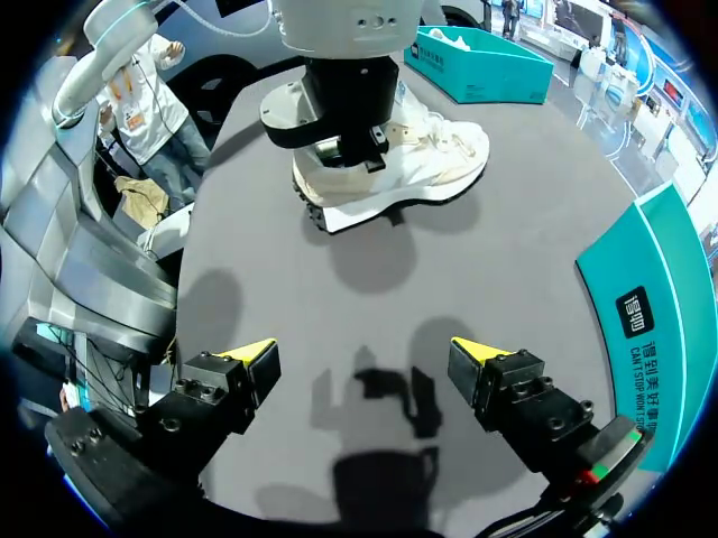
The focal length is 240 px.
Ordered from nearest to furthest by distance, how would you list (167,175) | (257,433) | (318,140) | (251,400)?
(251,400) < (318,140) < (257,433) < (167,175)

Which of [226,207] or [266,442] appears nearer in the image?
[266,442]

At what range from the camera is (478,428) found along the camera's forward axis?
18.2 centimetres

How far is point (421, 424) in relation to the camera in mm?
197

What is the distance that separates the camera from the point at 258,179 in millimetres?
394

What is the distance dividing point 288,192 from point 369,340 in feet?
0.860

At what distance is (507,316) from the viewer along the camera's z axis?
23.1 centimetres

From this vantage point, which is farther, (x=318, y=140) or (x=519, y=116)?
(x=519, y=116)

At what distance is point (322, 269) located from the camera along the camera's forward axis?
0.293 m

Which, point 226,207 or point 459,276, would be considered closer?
point 459,276

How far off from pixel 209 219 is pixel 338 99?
35.5cm

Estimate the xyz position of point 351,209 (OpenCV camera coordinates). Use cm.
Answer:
(-1.5, -6.1, 28.9)

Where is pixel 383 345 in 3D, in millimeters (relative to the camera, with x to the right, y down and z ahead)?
(21, 94, 242)

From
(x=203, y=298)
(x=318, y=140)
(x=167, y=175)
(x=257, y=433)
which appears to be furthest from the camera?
(x=167, y=175)

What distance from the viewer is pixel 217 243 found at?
0.344 metres

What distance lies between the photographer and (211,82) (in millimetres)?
1569

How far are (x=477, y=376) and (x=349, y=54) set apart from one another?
0.614 ft

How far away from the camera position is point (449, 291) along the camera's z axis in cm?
25.6

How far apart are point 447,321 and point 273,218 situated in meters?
0.284

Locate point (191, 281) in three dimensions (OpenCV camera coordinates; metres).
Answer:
(-0.288, 0.039, 0.320)

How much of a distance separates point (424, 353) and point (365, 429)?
10.5 centimetres

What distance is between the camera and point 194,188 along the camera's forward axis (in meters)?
1.031

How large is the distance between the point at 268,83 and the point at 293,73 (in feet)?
0.337
